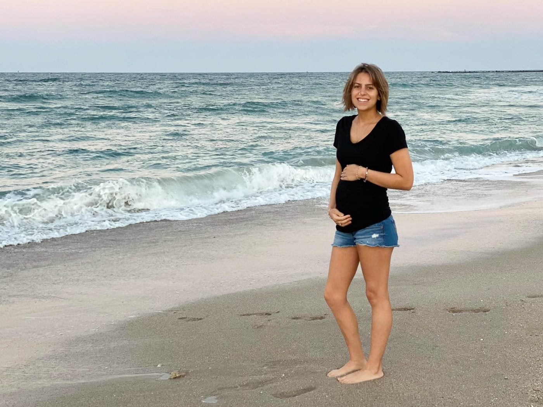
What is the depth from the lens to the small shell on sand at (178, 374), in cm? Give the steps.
Edges: (169, 376), (186, 373)
Real size across the view ≈ 10.0 cm
Size in the image = √((186 - 169)² + (376 - 373)²) = 17 px
Focal length ≈ 550 px
Distance from the camera = focal length × real size / size in the image = 550 × 10.0 / 17 = 323.5 cm
